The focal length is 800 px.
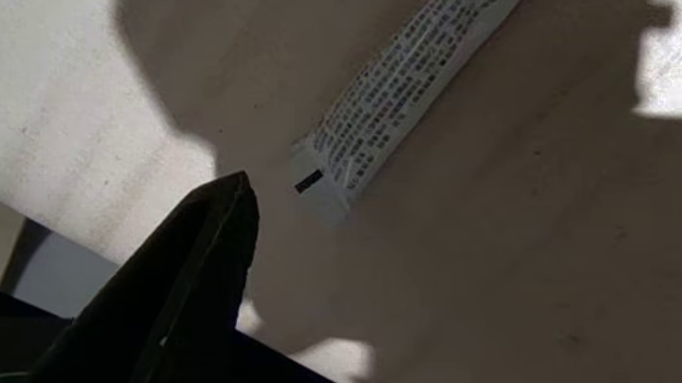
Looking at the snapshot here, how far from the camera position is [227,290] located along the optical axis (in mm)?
109

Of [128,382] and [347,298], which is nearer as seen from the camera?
[128,382]

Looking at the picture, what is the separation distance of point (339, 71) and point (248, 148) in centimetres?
2.5

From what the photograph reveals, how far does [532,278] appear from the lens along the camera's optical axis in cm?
15.9

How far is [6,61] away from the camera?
0.541 ft

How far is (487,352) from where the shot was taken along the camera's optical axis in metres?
0.17

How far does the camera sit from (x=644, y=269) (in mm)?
152

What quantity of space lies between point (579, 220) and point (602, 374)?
38mm

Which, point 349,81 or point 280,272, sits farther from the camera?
point 280,272

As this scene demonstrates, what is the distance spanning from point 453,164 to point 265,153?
3.7cm

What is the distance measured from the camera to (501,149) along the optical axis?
0.15m

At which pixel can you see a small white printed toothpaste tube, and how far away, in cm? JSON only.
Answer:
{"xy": [434, 46], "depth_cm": 13.8}

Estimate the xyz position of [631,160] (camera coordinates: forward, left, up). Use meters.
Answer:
(0.144, -0.054, 0.006)

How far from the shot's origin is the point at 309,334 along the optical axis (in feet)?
0.58

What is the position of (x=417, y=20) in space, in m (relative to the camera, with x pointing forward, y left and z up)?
(0.137, -0.013, 0.029)

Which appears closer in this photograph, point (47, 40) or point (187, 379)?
point (187, 379)

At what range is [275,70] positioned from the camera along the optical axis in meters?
0.15

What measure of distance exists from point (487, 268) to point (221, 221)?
0.07 meters
